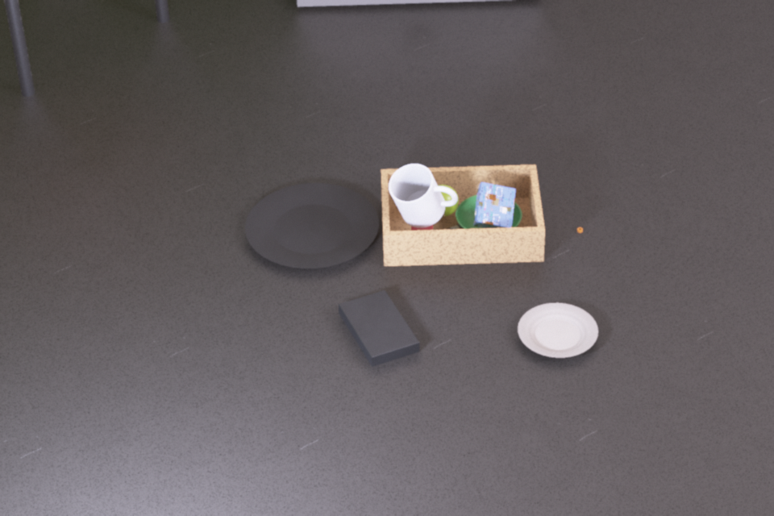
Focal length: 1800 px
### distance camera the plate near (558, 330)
roughly 3.23 metres

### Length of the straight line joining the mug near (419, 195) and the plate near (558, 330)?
roughly 0.40 metres

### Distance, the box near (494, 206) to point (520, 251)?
roughly 0.10 metres

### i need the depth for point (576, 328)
roughly 3.23 metres

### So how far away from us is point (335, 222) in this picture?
roughly 3.48 metres

